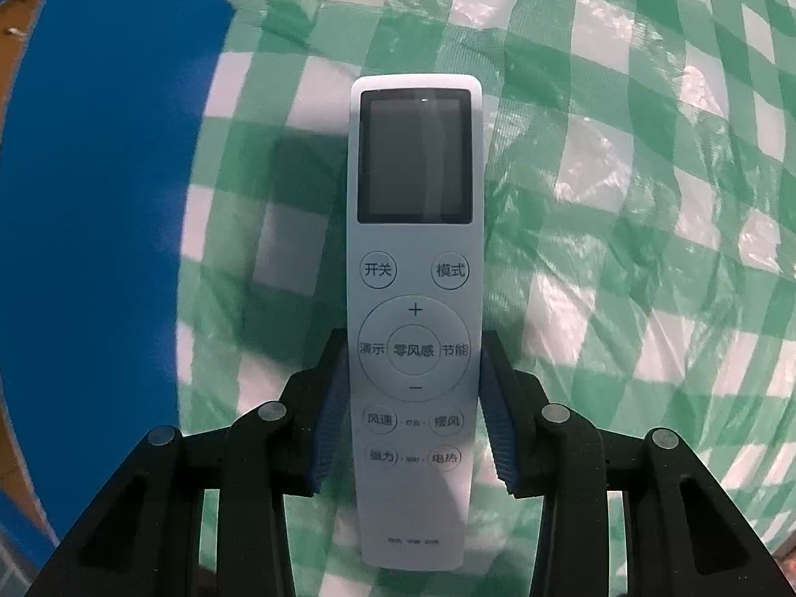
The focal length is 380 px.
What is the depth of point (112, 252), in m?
0.103
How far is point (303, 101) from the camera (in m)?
0.131
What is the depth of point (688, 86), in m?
0.115
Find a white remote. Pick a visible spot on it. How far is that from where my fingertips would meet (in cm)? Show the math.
Where the fingertips would meet: pixel (417, 352), depth ≈ 12.9 cm
White remote: pixel (417, 127), depth ≈ 10.0 cm
Ahead = object depth - fingertip depth = 10.0 - 12.9 = -2.9 cm
Right of the fingertips ≈ 0.0 cm
Down from the fingertips ≈ -6.9 cm
Distance = √(ahead² + right² + down²) = √((-2.9)² + 0.0² + (-6.9)²) = 7.5 cm
